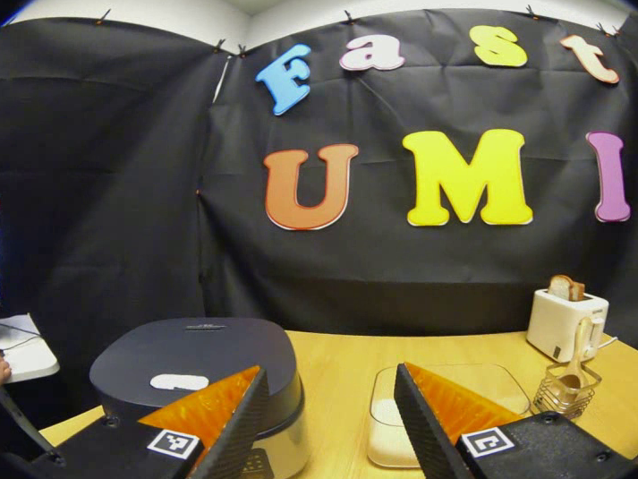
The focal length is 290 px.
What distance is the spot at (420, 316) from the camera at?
701 mm

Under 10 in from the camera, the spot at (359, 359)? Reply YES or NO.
NO

